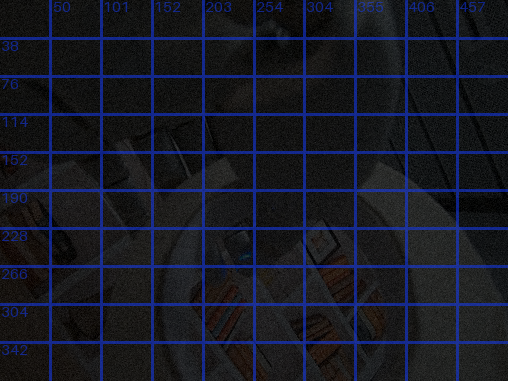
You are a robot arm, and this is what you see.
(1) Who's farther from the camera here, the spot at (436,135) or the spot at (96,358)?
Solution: spot at (436,135)
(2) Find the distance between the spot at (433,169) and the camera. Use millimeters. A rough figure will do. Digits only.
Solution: 1294
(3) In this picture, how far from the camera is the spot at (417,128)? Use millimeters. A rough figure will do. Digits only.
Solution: 1248
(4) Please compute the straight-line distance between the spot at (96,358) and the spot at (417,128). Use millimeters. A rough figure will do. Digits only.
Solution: 1489
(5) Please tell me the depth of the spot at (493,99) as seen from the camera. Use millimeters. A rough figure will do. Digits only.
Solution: 1001
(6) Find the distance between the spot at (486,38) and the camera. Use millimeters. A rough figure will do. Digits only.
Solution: 935
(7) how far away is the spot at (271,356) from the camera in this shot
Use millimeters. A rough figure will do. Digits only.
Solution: 585
